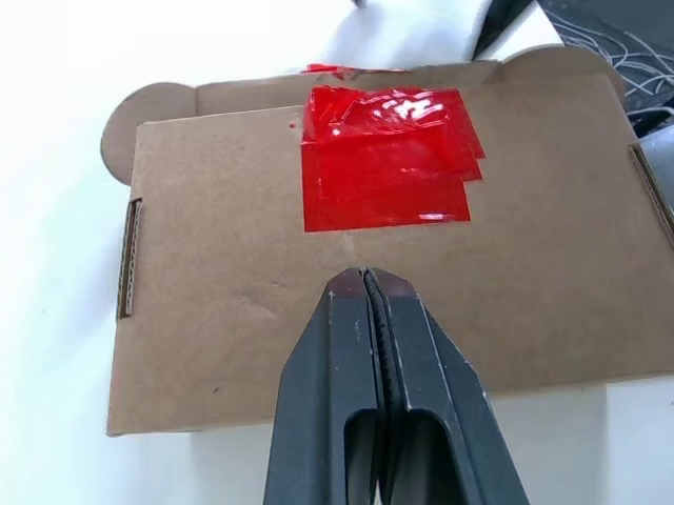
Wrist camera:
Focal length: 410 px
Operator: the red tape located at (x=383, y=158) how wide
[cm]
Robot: Roughly 5.3 cm
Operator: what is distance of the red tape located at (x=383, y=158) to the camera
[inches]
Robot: Roughly 4.7 in
